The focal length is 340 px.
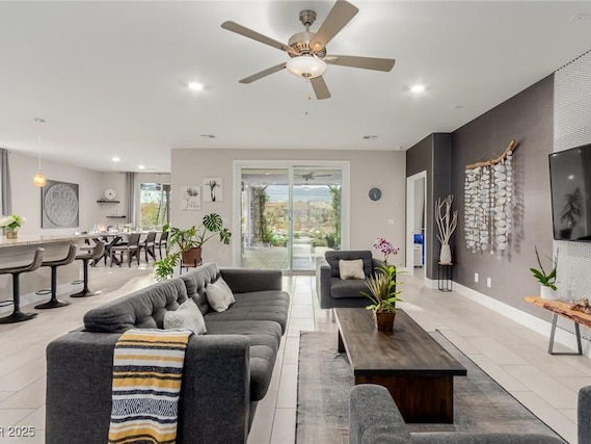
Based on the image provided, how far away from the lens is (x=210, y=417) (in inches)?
63.5

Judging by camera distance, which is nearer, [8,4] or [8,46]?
[8,4]

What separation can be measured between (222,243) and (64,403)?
562 centimetres

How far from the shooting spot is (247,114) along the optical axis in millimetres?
4961

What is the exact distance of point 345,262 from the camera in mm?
4458

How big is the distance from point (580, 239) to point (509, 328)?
134 cm

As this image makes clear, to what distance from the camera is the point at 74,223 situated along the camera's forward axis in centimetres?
1010

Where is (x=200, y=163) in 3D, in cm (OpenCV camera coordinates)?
(-198, -123, 726)

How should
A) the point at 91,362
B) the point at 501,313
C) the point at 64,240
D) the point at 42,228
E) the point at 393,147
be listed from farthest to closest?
the point at 42,228 > the point at 393,147 > the point at 64,240 > the point at 501,313 > the point at 91,362

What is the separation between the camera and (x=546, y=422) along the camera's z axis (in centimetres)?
201

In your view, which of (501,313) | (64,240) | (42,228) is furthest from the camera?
(42,228)

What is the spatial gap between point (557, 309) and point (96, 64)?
483cm

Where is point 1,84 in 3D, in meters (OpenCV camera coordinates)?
(-3.25, -1.52, 3.90)

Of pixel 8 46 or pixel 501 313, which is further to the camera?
pixel 501 313

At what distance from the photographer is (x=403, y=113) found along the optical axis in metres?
4.78

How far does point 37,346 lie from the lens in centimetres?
343

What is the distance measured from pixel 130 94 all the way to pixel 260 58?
6.24 feet

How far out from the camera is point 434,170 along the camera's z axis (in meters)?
5.76

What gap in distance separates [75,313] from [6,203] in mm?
4954

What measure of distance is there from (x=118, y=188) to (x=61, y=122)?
6.16 meters

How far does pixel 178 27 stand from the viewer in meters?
2.70

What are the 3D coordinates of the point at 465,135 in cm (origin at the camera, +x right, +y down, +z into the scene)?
(269, -136, 525)

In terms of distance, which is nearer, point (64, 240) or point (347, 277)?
point (347, 277)
